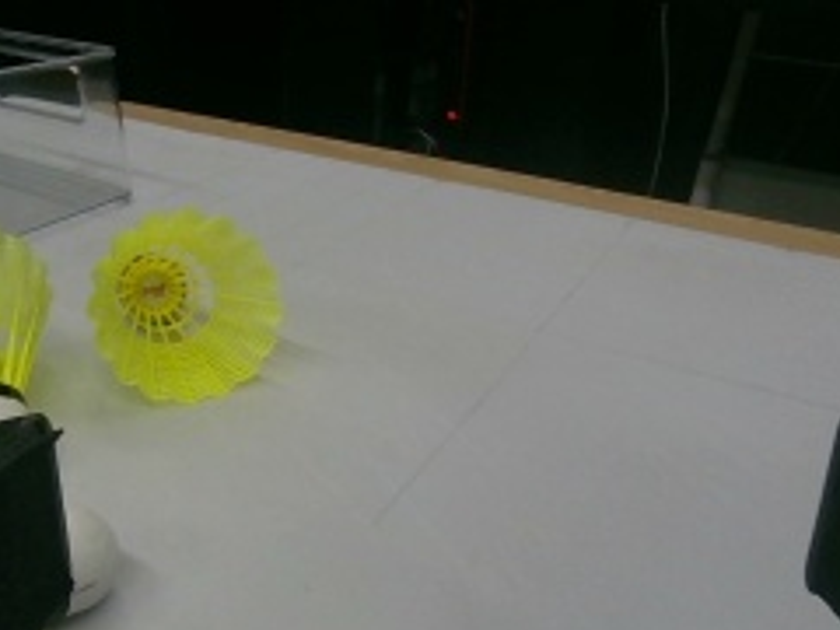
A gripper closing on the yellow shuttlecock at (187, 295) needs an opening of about 6 centimeters.
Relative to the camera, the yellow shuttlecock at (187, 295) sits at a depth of 27 centimeters.
